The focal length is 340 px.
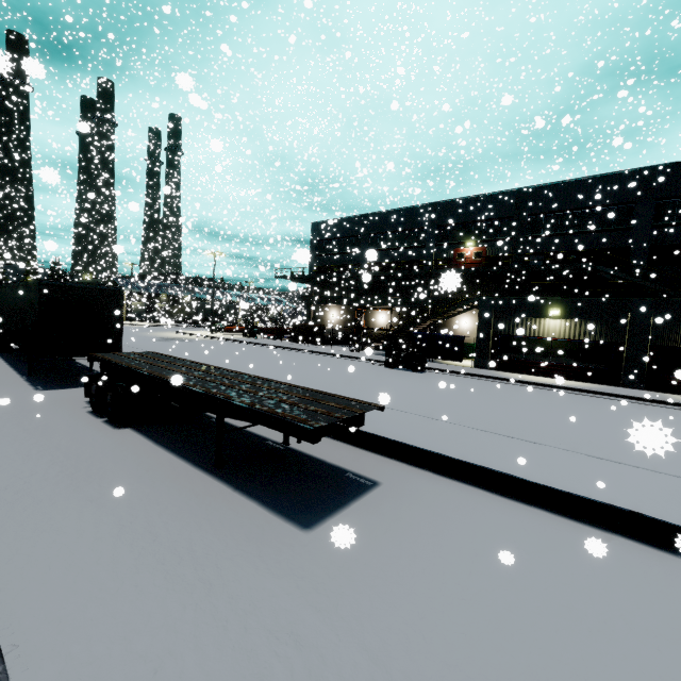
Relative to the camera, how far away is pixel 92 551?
4090 mm

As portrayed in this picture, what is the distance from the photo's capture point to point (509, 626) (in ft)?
12.3

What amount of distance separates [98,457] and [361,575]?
20.2 ft

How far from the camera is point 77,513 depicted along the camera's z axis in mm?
4938

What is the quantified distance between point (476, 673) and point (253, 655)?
2.08m

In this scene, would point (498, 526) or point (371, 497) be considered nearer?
point (498, 526)

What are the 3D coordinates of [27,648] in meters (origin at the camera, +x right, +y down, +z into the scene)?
(-2.63, 2.59, 2.86)

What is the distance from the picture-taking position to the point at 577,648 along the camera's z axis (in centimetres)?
353

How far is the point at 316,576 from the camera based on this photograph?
14.0 ft

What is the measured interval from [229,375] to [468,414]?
8.20 meters

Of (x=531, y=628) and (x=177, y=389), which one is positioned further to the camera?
(x=177, y=389)

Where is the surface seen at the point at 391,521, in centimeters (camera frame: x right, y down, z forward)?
(83, 297, 557)

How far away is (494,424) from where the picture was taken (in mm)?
10953

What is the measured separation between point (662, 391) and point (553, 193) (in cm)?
1761

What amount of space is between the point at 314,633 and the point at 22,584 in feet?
10.00

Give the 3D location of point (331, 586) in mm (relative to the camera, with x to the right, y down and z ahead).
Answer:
(-109, 2981, 4121)

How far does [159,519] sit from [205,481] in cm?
155

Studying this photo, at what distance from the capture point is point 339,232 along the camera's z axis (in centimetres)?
4125

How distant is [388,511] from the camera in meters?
5.89

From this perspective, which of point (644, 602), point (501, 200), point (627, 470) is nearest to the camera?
point (644, 602)

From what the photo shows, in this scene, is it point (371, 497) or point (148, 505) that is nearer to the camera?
point (148, 505)

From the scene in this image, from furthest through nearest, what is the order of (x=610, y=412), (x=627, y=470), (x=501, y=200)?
(x=501, y=200) → (x=610, y=412) → (x=627, y=470)

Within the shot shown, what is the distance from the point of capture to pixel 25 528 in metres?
4.42
